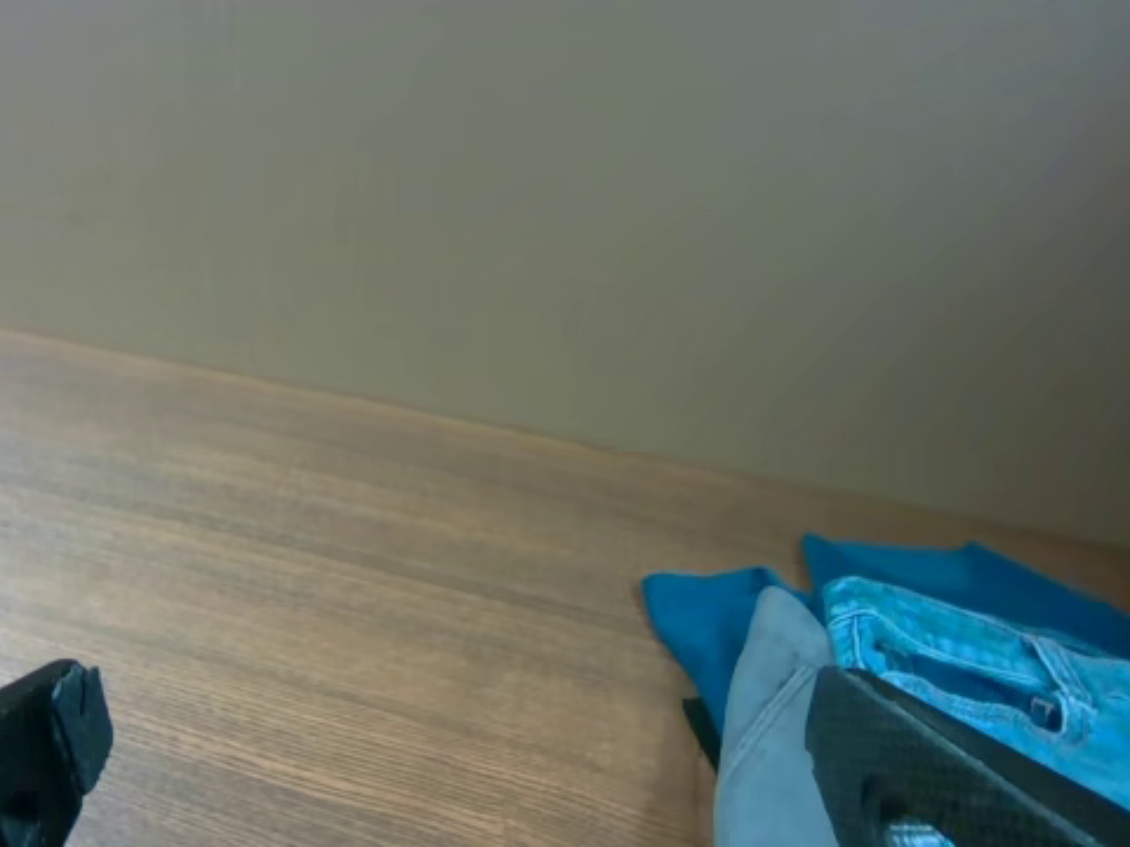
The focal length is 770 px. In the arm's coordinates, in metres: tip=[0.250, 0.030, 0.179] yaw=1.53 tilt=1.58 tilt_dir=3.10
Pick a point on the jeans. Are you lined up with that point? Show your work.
Jeans: at (1112, 718)
Where the gripper would land if lowered vertically: below the image
Gap right in the image: about 0.318 m
Gap up in the image: about 0.189 m
Image right, in the arm's axes = (cos(yaw), sin(yaw)) = (cos(1.53), sin(1.53)) = (0.041, 0.999)
Image up, in the arm's axes = (-sin(yaw), cos(yaw)) = (-0.999, 0.041)
Move = gap right * image right + gap up * image up = 0.318 * (0.041, 0.999) + 0.189 * (-0.999, 0.041) = (-0.176, 0.325) m
Goal = tip + move = (0.250, 0.030) + (-0.176, 0.325) = (0.074, 0.355) m
Distance to move = sqrt((-0.176)^2 + 0.325^2) = 0.370 m
Lined up (within 0.02 m)? 0.370 >= 0.02, so no
